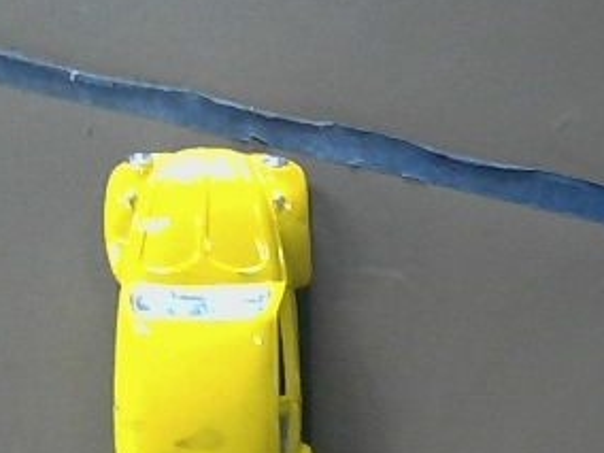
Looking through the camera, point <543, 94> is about 25 centimetres away.
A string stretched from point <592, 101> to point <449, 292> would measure 6 centimetres.
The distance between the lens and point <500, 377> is 25 centimetres.
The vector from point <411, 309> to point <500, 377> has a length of 3 centimetres.
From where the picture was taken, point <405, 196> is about 25 centimetres away.
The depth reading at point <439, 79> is 26 centimetres.
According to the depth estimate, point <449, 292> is 25 centimetres from the camera.
